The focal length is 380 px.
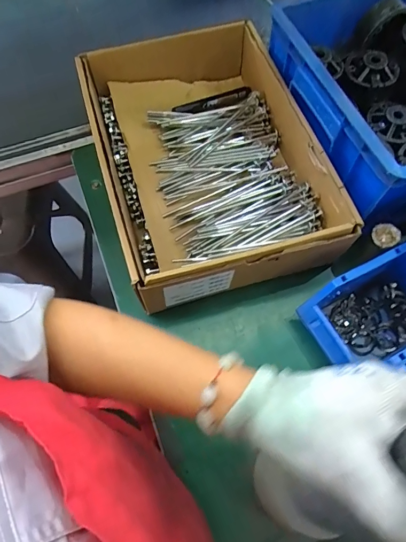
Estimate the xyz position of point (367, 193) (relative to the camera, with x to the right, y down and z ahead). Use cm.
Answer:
(19.3, -9.1, 44.9)

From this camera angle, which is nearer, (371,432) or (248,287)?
(371,432)

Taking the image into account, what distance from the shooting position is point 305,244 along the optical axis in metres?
0.42

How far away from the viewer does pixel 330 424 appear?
21.9 cm

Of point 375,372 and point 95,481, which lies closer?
point 95,481

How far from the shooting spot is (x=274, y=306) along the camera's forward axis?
1.614 ft

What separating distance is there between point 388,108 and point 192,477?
53.4 centimetres

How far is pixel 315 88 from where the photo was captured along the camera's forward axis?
0.47 metres

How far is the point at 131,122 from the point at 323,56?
0.28 metres

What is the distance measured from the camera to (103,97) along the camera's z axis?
574 millimetres

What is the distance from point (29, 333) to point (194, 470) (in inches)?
9.65

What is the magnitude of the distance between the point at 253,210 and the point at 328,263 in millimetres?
118

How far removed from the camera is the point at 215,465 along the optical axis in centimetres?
41.3

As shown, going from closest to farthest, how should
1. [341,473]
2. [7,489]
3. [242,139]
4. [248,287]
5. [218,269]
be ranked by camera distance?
1. [7,489]
2. [341,473]
3. [218,269]
4. [248,287]
5. [242,139]

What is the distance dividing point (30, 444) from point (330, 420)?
0.17 metres

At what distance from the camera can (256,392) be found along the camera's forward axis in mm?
241

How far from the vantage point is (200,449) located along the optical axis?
16.48 inches

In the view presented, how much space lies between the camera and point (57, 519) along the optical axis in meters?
0.19

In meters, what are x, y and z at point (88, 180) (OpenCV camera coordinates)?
(-0.171, -0.135, 0.572)

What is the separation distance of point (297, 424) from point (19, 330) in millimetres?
201

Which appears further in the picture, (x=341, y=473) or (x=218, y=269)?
(x=218, y=269)

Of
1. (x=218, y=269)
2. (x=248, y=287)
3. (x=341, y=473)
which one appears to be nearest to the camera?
(x=341, y=473)

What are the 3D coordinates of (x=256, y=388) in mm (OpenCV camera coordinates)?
(34, 75, 243)
